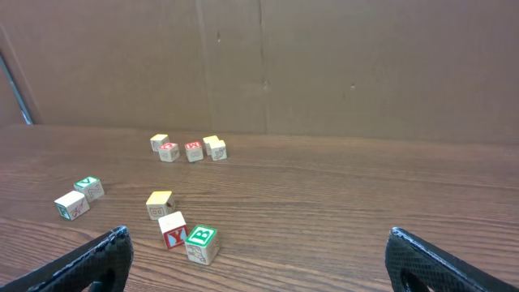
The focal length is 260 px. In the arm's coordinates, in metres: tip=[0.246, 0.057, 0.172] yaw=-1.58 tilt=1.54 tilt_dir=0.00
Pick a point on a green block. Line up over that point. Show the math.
Green block: pixel (200, 236)
Spot straight below the gripper: below the image
Gap right in the image ≈ -0.080 m
Gap up in the image ≈ 0.164 m
Image right, in the arm's axes = (cos(yaw), sin(yaw)) = (cos(-1.58), sin(-1.58)) = (-0.009, -1.000)
Image up, in the arm's axes = (-sin(yaw), cos(yaw)) = (1.000, -0.009)
Move = gap right × image right + gap up × image up = -0.080 × (-0.009, -1.000) + 0.164 × (1.000, -0.009) = (0.165, 0.079) m
Goal = tip + move = (0.246, 0.057) + (0.165, 0.079) = (0.411, 0.136) m
Distance to move = √(0.165² + 0.079²) = 0.183 m
Lined up to begin with (within 0.02 m)? 0.183 ≥ 0.02, so no
